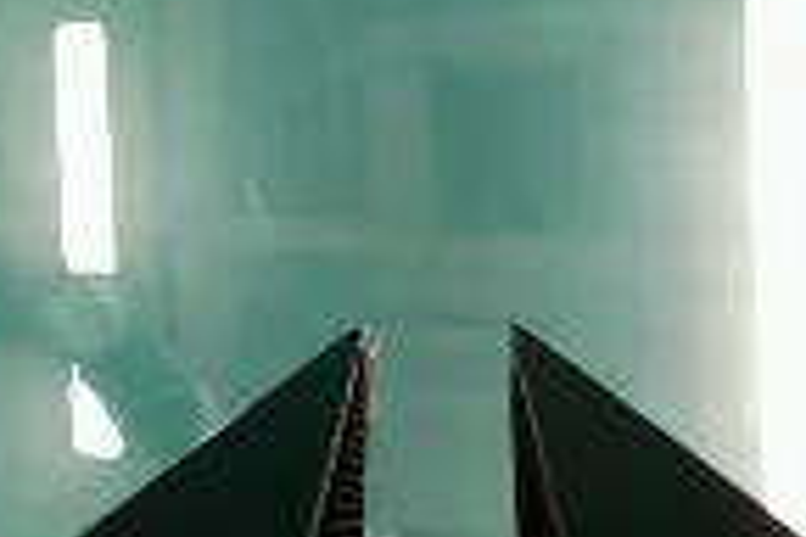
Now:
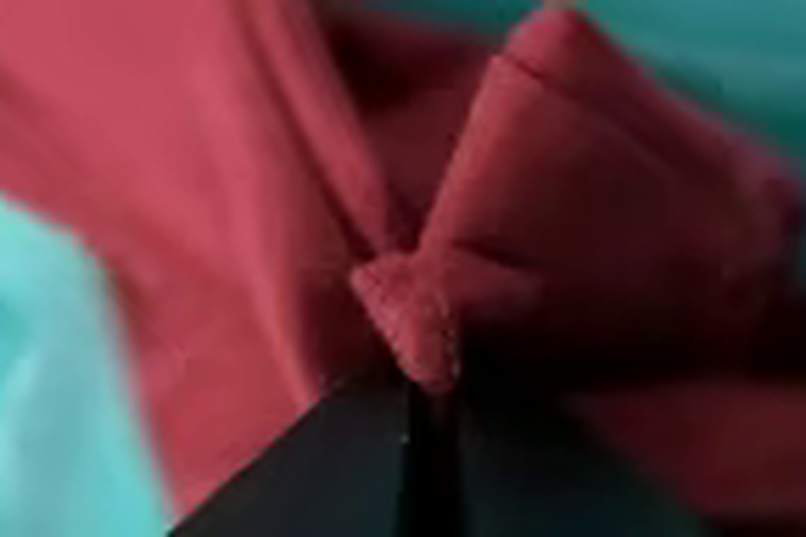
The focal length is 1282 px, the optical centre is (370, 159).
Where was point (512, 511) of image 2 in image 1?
on the gripper
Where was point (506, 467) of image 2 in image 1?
on the gripper
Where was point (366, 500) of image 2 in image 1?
on the gripper
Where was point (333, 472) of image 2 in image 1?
on the gripper
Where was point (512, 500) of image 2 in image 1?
on the gripper
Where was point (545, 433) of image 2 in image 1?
on the gripper
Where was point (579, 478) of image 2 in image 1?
on the gripper
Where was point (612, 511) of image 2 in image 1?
on the gripper
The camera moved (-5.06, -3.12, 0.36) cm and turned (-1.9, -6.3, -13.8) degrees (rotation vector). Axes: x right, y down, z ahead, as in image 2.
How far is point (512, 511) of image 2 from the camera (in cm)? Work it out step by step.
Match in image 1: it moves with the camera, so can't triangulate
Estimated depth ≈ 13.6 cm
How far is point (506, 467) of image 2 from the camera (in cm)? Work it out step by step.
Match in image 1: it moves with the camera, so can't triangulate
Estimated depth ≈ 14.7 cm
